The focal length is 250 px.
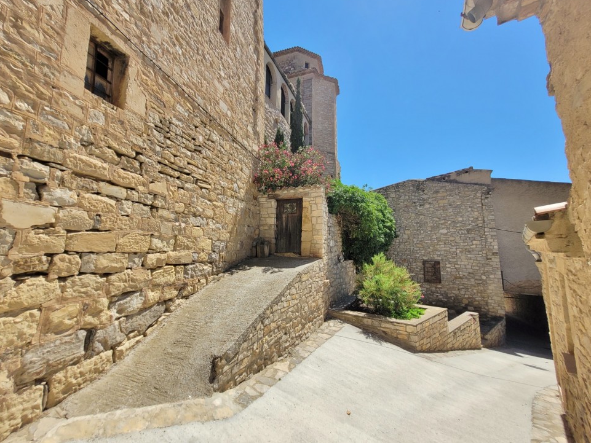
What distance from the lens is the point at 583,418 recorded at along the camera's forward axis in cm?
286

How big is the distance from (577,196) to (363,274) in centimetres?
675

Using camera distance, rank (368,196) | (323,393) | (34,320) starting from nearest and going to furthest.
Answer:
(34,320)
(323,393)
(368,196)

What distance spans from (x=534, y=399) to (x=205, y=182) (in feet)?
23.9

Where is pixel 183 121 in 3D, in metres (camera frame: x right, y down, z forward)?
(-1.98, -1.76, 4.37)

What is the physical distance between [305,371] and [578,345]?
3.37 meters

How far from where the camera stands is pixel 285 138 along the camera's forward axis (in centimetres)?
1329

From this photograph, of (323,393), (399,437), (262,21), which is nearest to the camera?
(399,437)

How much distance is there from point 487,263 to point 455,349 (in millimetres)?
5588

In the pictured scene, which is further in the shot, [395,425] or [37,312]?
[395,425]

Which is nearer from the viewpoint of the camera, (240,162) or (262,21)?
(240,162)

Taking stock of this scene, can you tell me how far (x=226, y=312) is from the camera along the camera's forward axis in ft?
12.7

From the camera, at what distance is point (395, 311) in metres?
6.82

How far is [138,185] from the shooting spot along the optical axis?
3.41 meters

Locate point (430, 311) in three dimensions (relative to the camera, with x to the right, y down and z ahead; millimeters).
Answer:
(3898, 2631, 7394)

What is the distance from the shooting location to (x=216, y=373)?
294cm

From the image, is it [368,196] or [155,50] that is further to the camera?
[368,196]

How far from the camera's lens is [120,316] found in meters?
3.07

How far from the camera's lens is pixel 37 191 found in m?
2.34

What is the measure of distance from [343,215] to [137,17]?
7542mm

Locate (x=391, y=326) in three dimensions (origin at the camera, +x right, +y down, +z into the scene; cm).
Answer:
(234, 258, 621)

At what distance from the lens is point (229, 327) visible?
351cm

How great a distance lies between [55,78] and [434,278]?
555 inches
